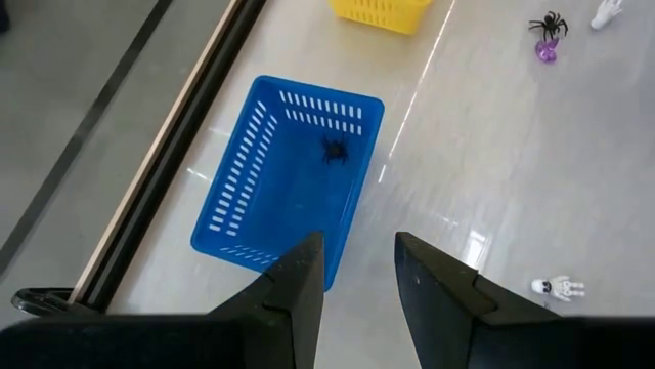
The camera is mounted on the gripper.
**Question:** Which way should the purple trinket slide to reach the nearer side edge of the photo, right or left?
**Answer:** right

**Question:** In the camera's view, would moving the gripper a little to the right bring it sideways nearer to the purple trinket?
**Answer:** yes

**Question:** If you counted objects on each side of the photo's vertical midline, which side's count, left or right, would leave out the black spider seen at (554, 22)?
**Answer:** left

